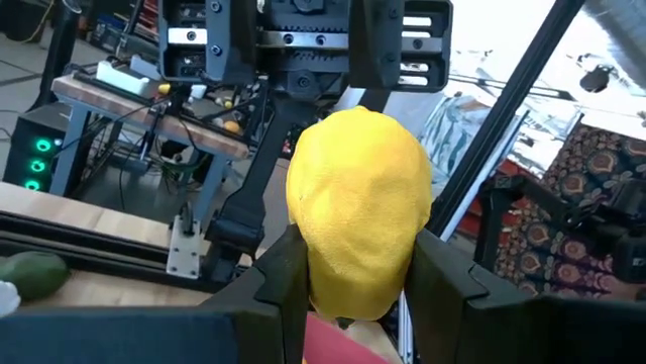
Width-wise, the lemon at (359, 166) comes in at 4.1 cm.
The real-world length of the lemon at (359, 166) comes to approximately 6.3 cm.
Looking at the green fruit at (34, 269) and the lemon at (359, 166), the one further back is the green fruit.
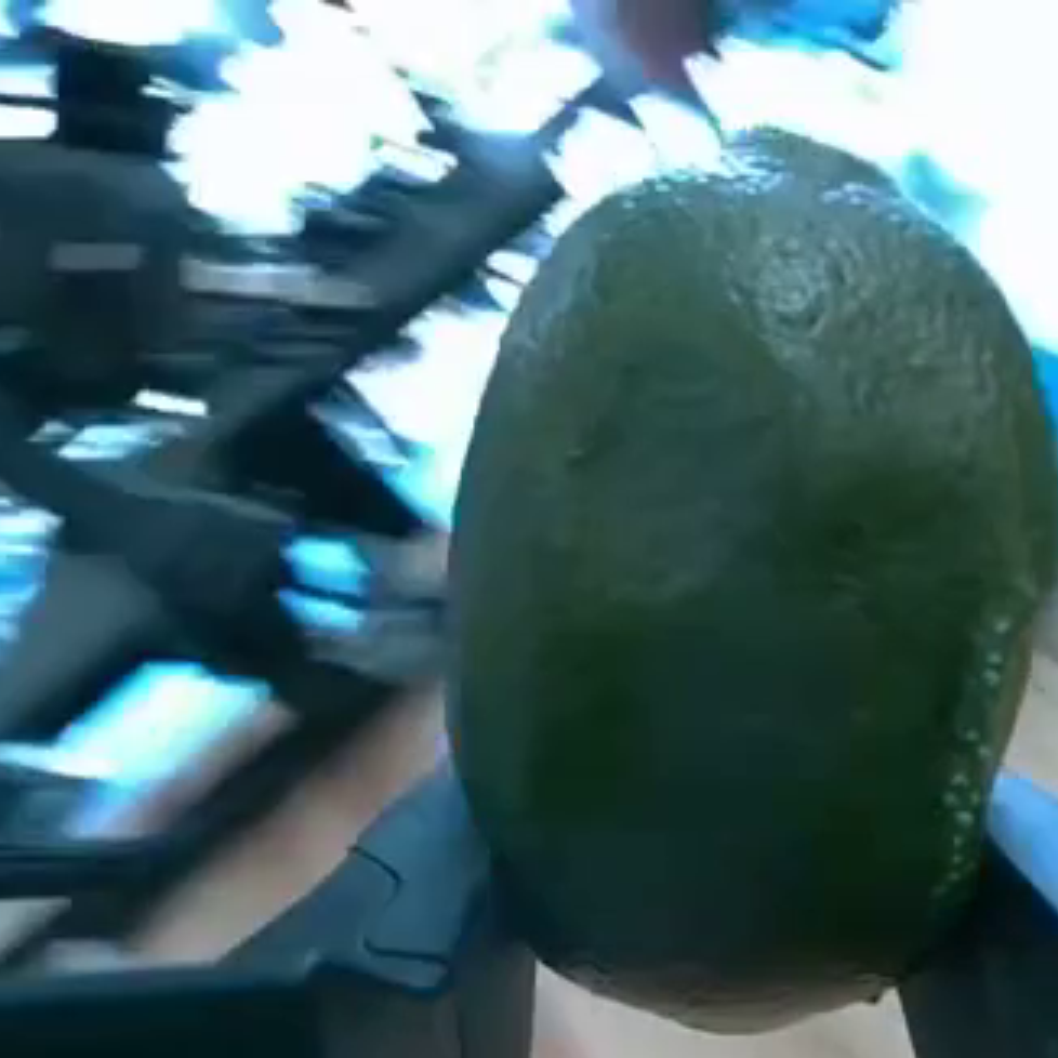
Width-wise, the green oval fruit at (757, 520) comes in at 4.3 cm.
The real-world length of the green oval fruit at (757, 520) comes to approximately 6.5 cm.
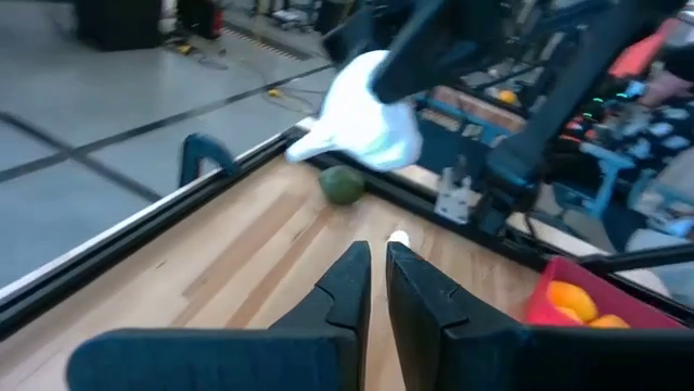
Width-wise, the green fruit at (341, 180) comes in at 6.5 cm.
